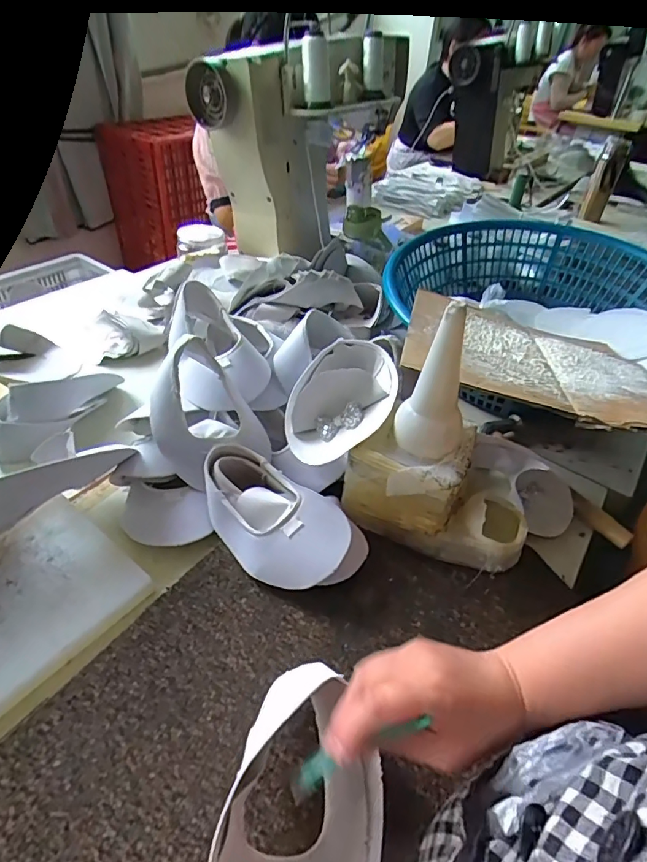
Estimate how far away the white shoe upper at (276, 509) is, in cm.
53.2
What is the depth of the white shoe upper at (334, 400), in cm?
56.5
